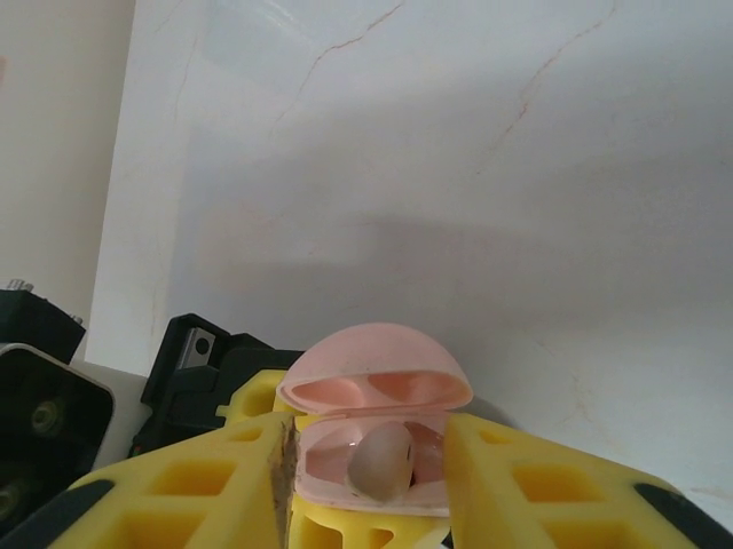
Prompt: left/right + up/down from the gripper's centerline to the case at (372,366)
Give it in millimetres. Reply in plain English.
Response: Move 0 mm right and 9 mm up.

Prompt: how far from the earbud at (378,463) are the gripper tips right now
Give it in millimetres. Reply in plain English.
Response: 7 mm in a straight line.

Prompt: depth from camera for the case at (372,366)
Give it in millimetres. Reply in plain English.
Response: I'd estimate 100 mm.

